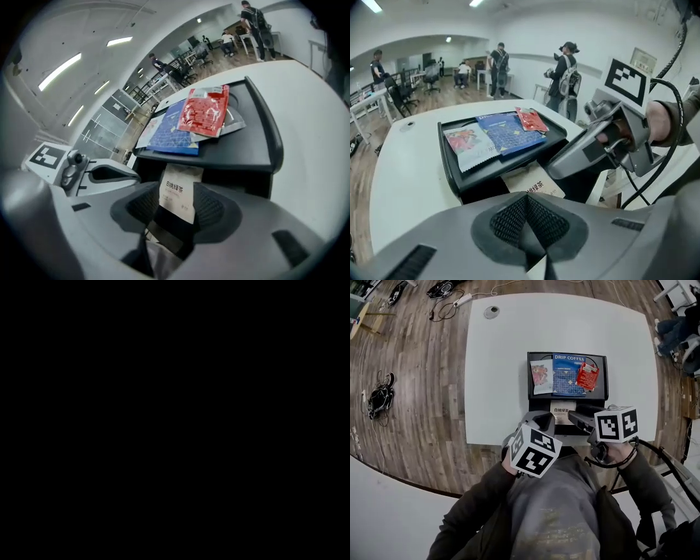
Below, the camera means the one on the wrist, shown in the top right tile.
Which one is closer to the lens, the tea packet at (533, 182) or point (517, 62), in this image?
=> tea packet at (533, 182)
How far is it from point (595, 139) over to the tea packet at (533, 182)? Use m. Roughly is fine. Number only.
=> 0.13
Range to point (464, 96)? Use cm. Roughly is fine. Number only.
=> 252
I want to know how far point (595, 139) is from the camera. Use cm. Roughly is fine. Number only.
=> 10
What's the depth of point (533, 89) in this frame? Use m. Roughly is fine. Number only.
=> 2.63
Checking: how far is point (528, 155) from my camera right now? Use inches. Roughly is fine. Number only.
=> 6
